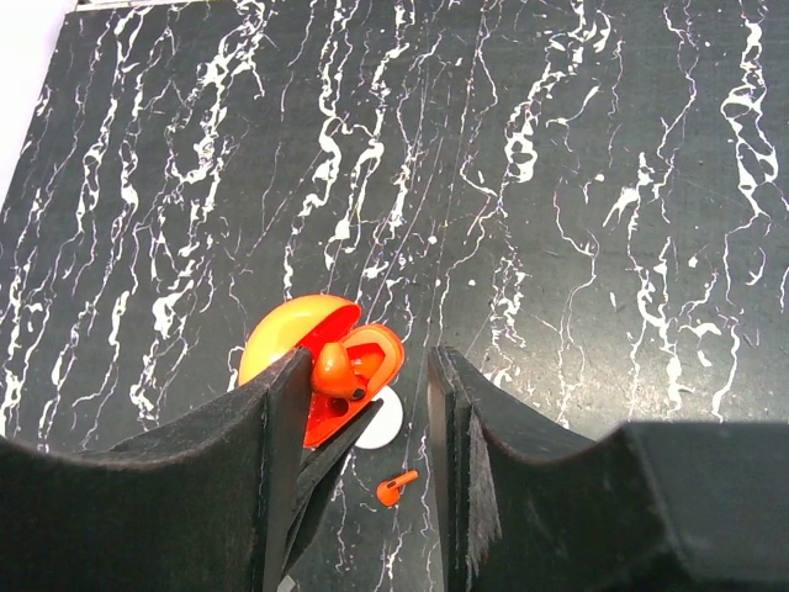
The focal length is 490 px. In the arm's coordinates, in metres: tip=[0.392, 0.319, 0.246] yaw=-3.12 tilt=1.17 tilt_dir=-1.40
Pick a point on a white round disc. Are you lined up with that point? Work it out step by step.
White round disc: pixel (385, 426)
Where the gripper would land if lowered straight down: (378, 359)
Offset right in the image ≈ -0.065 m
Offset up in the image ≈ -0.019 m
Image right, in the arm's axes = (cos(yaw), sin(yaw)) = (cos(-3.12), sin(-3.12)) = (-1.000, -0.022)
Image up, in the arm's axes = (-sin(yaw), cos(yaw)) = (0.022, -1.000)
Move = offset right · image right + offset up · image up = -0.065 · (-1.000, -0.022) + (-0.019) · (0.022, -1.000) = (0.065, 0.020) m
Target = tip + move = (0.392, 0.319) + (0.065, 0.020) = (0.457, 0.339) m
Length of the move = √(0.065² + 0.020²) = 0.068 m
Lined up (within 0.02 m)? 0.068 ≥ 0.02, so no
